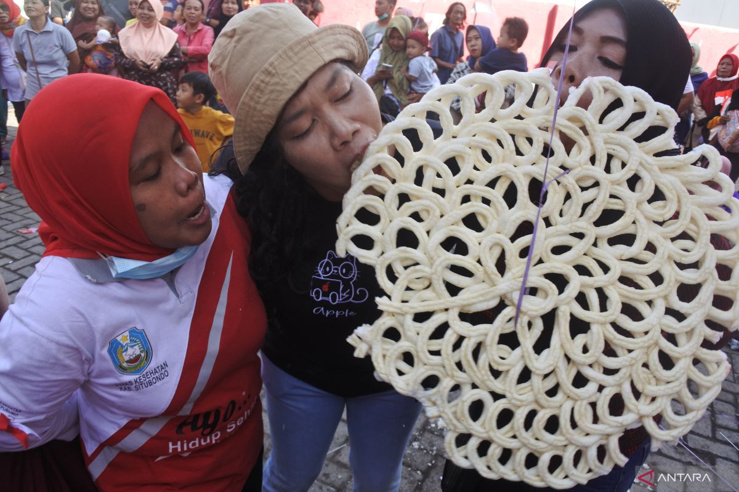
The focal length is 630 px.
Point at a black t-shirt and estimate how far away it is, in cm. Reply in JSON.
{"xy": [326, 307], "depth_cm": 107.0}
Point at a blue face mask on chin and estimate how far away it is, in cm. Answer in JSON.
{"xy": [148, 265], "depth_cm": 88.6}
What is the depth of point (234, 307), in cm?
98.2
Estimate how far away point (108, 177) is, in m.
0.833
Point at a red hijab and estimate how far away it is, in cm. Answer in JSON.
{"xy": [85, 165], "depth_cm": 83.4}
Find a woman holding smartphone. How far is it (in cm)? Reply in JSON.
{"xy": [390, 67], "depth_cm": 341.5}
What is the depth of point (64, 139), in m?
0.827
